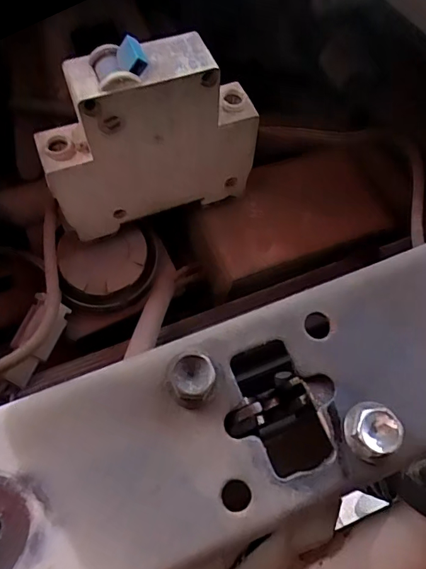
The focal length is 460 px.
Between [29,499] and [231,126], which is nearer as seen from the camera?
[29,499]

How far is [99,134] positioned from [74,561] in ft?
0.374

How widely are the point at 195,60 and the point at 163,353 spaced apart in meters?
0.089

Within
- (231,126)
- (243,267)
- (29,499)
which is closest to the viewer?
(29,499)

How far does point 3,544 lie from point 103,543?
0.066ft

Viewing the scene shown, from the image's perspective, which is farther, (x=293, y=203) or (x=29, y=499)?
(x=293, y=203)

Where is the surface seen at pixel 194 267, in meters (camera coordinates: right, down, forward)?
(-0.008, -0.008, 0.199)

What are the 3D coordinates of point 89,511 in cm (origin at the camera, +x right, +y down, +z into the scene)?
(-2.6, 4.9, 9.7)

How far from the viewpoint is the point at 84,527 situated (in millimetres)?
96

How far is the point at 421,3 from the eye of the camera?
154 millimetres

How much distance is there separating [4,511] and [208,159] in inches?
5.06

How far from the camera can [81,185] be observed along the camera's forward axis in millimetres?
156

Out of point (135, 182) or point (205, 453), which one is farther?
point (135, 182)

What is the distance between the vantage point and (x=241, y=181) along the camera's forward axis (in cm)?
18.8

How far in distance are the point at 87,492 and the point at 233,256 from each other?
117 millimetres

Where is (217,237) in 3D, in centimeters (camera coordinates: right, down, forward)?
(0.2, -2.0, 19.5)

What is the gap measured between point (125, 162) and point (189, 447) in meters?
0.097

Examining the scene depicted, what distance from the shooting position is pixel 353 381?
110 millimetres

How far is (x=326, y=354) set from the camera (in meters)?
0.112

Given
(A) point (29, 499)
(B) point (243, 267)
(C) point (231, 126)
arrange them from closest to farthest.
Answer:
1. (A) point (29, 499)
2. (C) point (231, 126)
3. (B) point (243, 267)

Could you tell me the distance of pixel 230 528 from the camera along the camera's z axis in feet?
0.320

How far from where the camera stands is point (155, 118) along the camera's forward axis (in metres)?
0.145

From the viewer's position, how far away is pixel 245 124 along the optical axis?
0.530ft
